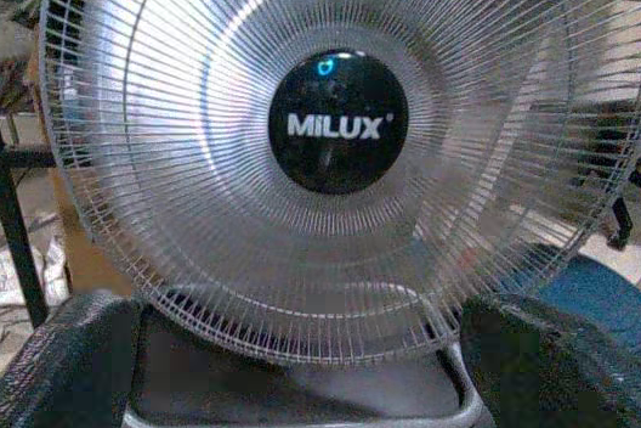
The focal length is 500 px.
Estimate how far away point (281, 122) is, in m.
0.332
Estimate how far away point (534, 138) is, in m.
0.345
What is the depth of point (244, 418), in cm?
50.1
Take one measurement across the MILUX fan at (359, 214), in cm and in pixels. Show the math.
Physical span ~ 40.3 cm
Endpoints: (80, 214), (602, 214)
Span in the image = 602 - 80 = 522 px
